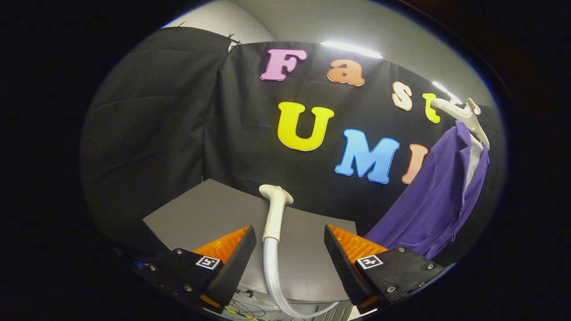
Question: please estimate depth for the flat grey table @ (196, 213)
Say it as you would aloud.
Answer: Thirty-two centimetres

Question: please estimate depth for the surface at (277, 149)
Say it as you would aloud.
Answer: Eighty-seven centimetres

Question: please estimate depth for the surface at (411, 158)
Say it as you would aloud.
Answer: Seventy centimetres

Question: please estimate depth for the surface at (404, 219)
Say it as you would aloud.
Answer: Twenty-seven centimetres

